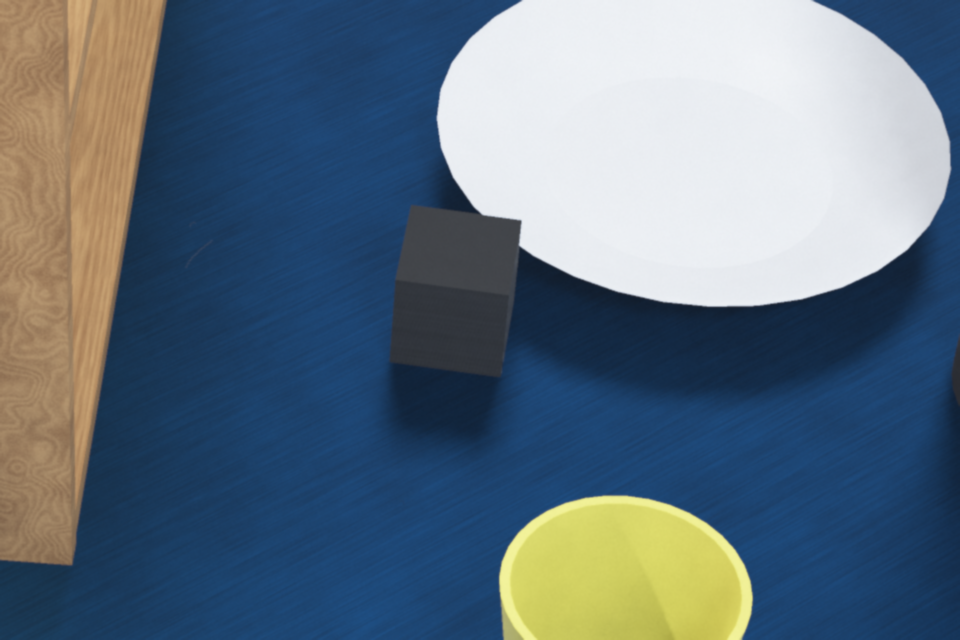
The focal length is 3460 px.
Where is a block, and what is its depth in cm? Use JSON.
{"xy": [455, 290], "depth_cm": 122.2}
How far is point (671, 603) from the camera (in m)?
1.09
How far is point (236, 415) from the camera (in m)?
1.23
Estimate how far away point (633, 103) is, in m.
1.36
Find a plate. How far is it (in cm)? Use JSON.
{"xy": [696, 144], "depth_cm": 134.4}
